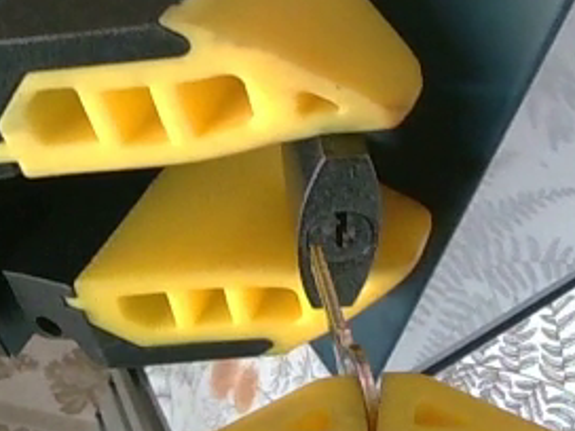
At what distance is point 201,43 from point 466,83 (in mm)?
46

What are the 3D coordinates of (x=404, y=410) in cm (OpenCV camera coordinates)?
(1.2, 1.9, 8.4)

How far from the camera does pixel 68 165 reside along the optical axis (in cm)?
13.1

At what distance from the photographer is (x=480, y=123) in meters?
0.135

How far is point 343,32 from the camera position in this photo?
124 millimetres

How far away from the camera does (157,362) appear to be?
16.9cm

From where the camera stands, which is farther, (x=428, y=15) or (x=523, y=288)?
(x=523, y=288)

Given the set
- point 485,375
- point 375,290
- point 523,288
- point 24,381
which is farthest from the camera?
point 24,381

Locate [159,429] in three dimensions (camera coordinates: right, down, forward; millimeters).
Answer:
(-94, 159, 657)

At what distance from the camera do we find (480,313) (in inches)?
7.97

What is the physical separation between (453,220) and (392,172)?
0.050 ft

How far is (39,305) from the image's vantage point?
0.164m

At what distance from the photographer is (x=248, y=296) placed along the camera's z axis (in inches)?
6.13

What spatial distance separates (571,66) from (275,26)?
5.0 cm

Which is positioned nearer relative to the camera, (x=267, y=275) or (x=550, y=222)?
(x=267, y=275)

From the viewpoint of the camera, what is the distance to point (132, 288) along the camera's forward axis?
0.153m

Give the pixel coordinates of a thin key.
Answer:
(341,334)

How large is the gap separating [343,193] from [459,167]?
2.9 centimetres
